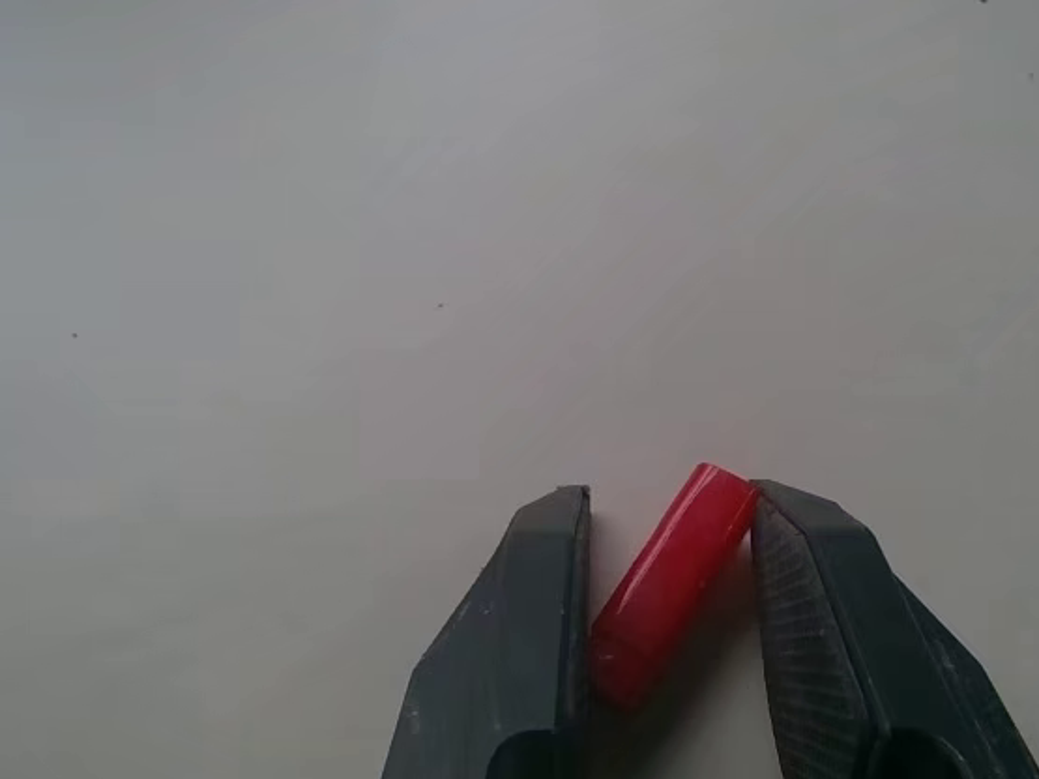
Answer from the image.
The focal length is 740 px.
How long do you think the cap located at x=673, y=579 is in cm? Answer in a sentence.
My estimate is 3.2cm.
